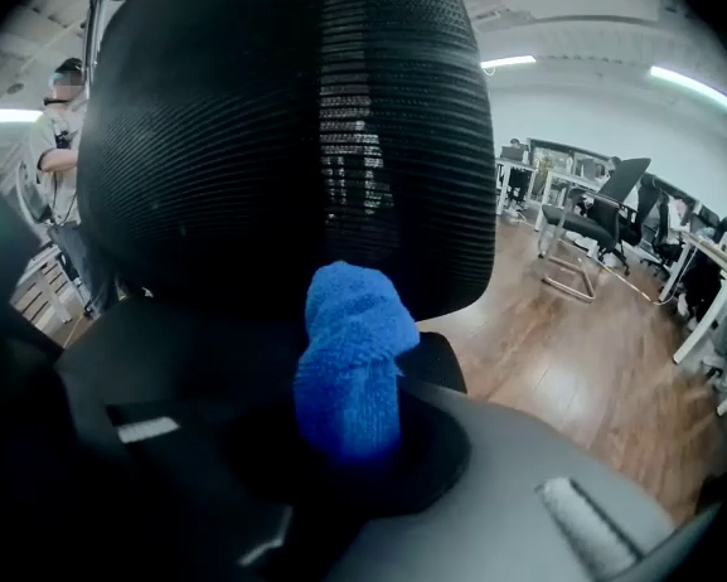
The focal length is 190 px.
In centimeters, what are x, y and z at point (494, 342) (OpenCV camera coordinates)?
(58.2, 23.2, 75.3)

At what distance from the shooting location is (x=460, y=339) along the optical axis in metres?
0.780

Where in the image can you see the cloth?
[353, 368]

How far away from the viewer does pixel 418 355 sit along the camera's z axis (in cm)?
14.0

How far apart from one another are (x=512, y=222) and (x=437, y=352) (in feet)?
9.294

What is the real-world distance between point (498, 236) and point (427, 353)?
2.097 meters

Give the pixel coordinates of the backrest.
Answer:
(285, 124)

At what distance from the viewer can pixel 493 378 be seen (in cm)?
62.5

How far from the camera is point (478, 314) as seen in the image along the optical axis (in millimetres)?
890

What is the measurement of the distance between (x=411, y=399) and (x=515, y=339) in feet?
3.211

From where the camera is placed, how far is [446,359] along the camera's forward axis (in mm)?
136

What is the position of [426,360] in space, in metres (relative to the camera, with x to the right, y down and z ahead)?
(0.047, 0.052, 0.136)

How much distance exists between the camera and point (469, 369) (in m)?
0.667

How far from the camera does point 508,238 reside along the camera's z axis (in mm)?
1621

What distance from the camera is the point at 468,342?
0.766 m

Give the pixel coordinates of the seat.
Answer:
(159, 349)
